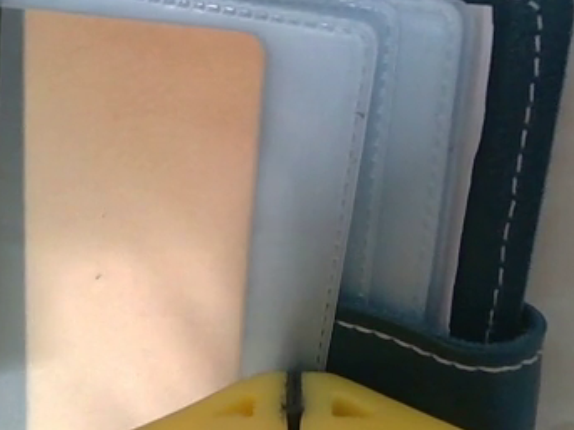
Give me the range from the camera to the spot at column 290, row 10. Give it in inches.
3.1 inches

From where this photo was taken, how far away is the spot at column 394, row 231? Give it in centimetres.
8.4 centimetres

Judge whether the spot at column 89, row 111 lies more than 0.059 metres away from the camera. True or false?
true

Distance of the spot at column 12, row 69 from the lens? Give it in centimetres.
9.2 centimetres

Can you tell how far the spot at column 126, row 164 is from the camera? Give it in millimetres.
90 millimetres

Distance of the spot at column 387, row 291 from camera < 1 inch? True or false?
false

